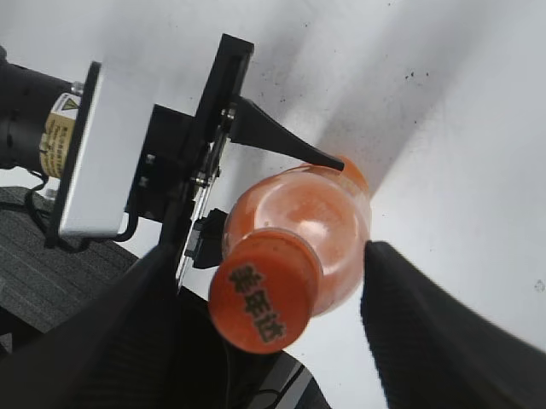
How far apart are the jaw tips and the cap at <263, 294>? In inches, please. I'd put it at 0.3 in.
